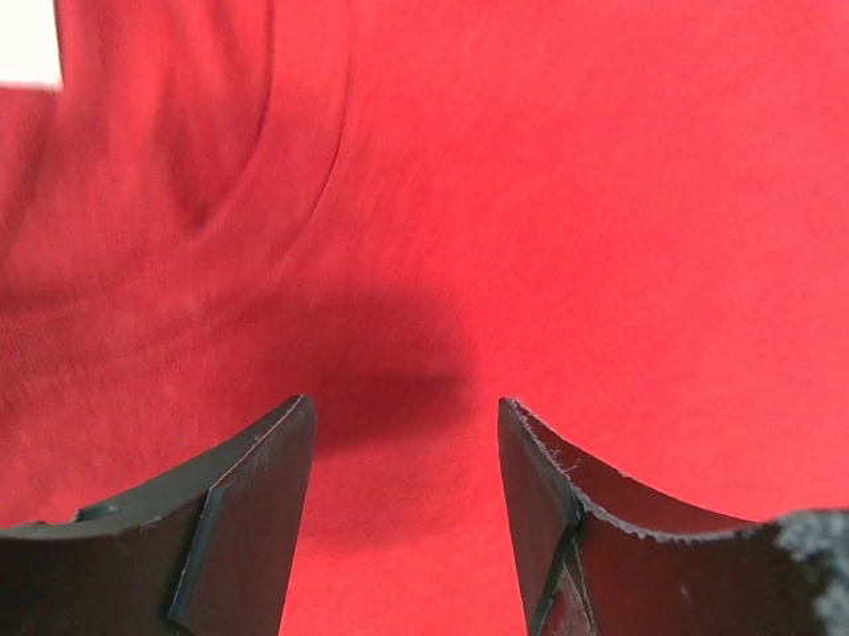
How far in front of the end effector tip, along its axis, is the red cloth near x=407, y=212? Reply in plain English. Around 4.3 cm to go.
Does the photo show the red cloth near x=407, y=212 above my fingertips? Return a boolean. True.
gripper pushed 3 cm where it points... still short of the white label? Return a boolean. true
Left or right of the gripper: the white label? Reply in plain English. It's left for the white label.
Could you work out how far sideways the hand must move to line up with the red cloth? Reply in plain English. My estimate is 0.1 cm right.
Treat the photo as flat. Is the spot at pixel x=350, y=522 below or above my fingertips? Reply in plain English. The spot at pixel x=350, y=522 appears below the fingertips in the photo.
